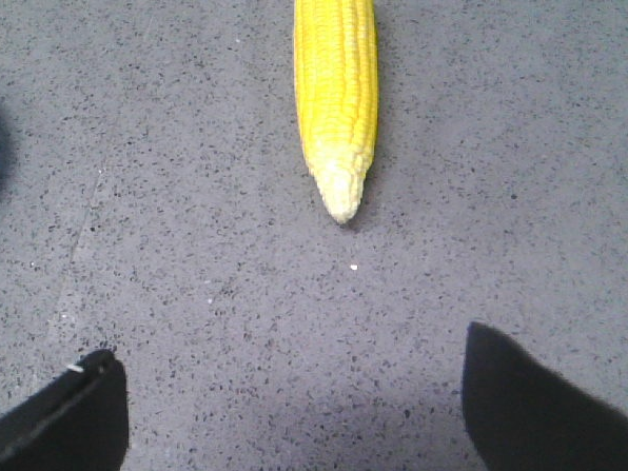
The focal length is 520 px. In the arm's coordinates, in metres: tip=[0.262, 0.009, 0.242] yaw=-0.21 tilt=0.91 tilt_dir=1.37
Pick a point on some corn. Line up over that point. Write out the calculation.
Corn: pixel (336, 95)
Going straight down, the gripper lands at: (306, 470)
Offset right in the image ≈ 0.022 m
Offset up in the image ≈ 0.176 m
Image right, in the arm's axes = (cos(yaw), sin(yaw)) = (cos(-0.21), sin(-0.21)) = (0.978, -0.208)
Image up, in the arm's axes = (-sin(yaw), cos(yaw)) = (0.208, 0.978)
Move = offset right × image right + offset up × image up = 0.022 × (0.978, -0.208) + 0.176 × (0.208, 0.978) = (0.058, 0.168) m
Target = tip + move = (0.262, 0.009) + (0.058, 0.168) = (0.320, 0.177) m
Distance to move = √(0.058² + 0.168²) = 0.178 m
Lined up before the move (within 0.02 m)? 0.178 ≥ 0.02, so no
